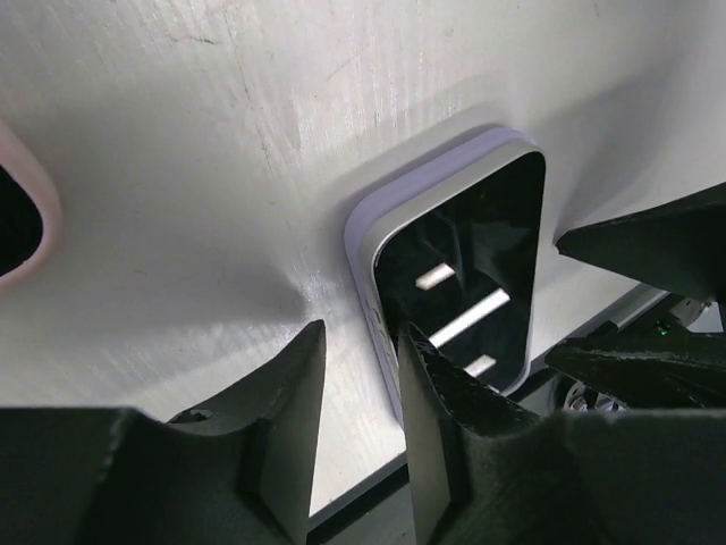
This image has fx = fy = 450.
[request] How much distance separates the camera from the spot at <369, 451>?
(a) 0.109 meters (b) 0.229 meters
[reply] (b) 0.229 meters
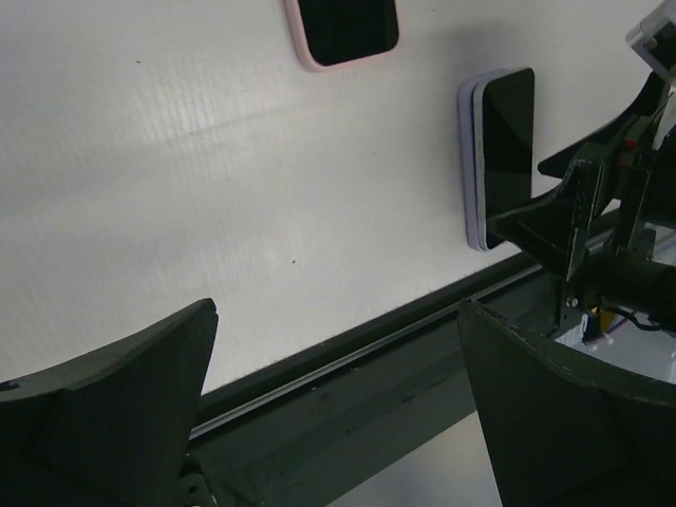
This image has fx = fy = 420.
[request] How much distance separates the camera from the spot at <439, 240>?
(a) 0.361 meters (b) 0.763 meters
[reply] (a) 0.361 meters
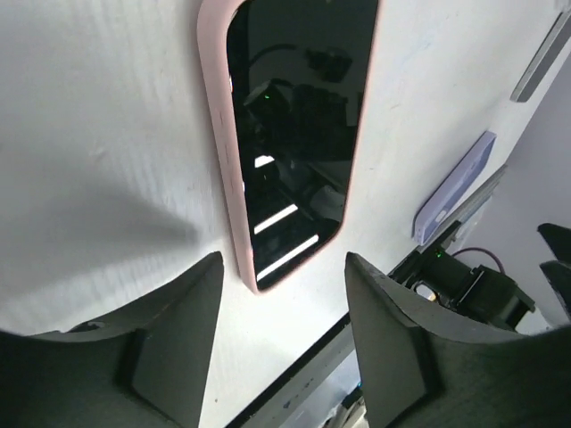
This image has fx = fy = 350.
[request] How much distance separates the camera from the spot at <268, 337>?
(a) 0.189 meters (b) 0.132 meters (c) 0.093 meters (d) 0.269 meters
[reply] (d) 0.269 meters
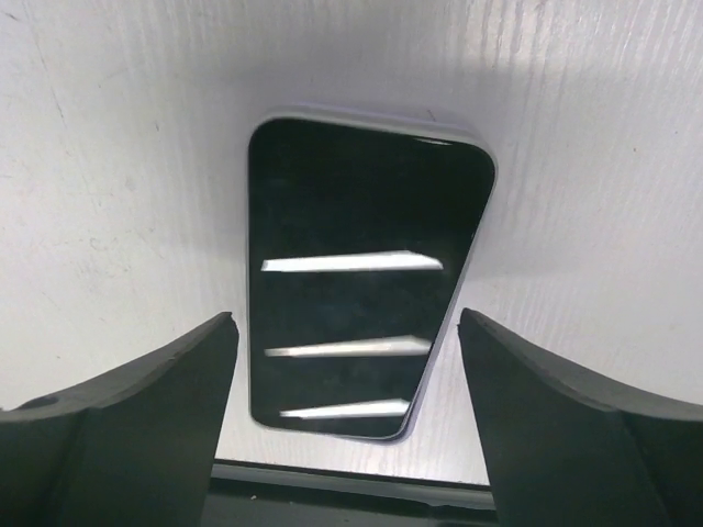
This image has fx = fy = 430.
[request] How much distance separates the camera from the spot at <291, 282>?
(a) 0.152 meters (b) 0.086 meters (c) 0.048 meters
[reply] (a) 0.152 meters
